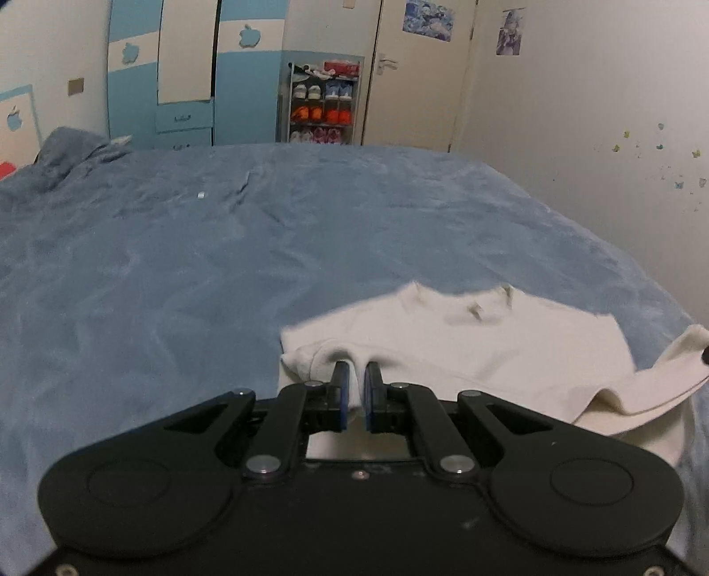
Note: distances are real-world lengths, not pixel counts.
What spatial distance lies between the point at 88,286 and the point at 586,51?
7.391ft

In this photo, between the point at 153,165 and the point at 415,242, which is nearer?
the point at 415,242

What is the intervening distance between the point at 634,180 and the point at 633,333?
3.936 ft

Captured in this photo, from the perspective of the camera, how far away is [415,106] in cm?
230.8

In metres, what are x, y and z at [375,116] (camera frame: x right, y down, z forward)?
(0.113, -1.342, 2.299)

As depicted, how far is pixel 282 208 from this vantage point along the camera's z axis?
0.649 metres

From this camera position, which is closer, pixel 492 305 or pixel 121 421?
pixel 121 421

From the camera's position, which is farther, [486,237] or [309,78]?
[309,78]

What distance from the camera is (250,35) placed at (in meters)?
1.445

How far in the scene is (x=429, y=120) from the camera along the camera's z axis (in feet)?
7.854

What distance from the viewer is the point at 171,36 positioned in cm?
129.7

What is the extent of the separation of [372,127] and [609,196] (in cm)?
176.3

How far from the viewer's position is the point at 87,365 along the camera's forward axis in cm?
28.5

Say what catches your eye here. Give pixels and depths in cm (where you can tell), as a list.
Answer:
- blue bed cover (199,275): 44.7 cm
- closed door (411,89): 221.9 cm
- shoe rack (321,103): 206.7 cm
- blue-and-white wardrobe (186,75): 148.6 cm
- rumpled blue blanket (66,150)

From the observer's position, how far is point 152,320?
0.363 meters

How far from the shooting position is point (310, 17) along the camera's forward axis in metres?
1.751

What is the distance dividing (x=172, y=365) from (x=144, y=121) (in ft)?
6.764

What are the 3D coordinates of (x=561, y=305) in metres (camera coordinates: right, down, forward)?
(0.325, 0.021, 0.469)
